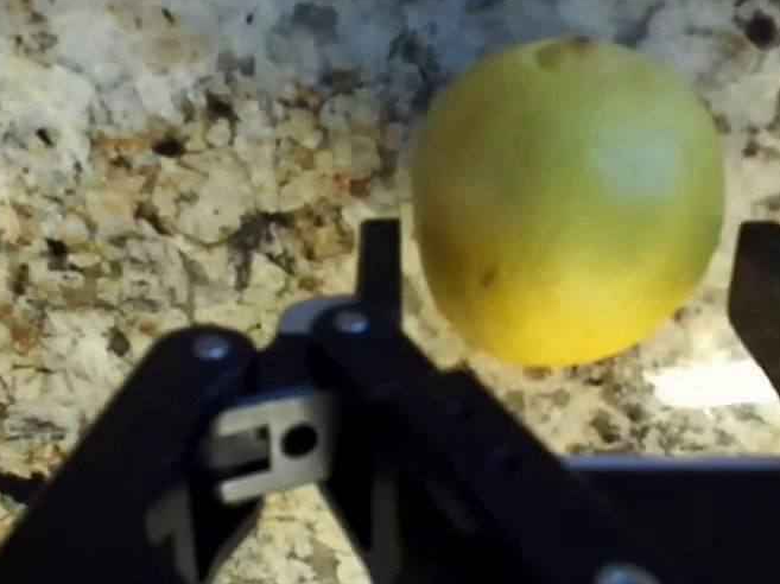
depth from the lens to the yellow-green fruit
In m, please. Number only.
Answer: 0.136
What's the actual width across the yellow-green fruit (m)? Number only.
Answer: 0.052
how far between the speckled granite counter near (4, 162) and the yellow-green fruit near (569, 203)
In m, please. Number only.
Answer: 0.153
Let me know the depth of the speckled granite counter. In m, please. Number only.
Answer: 0.220
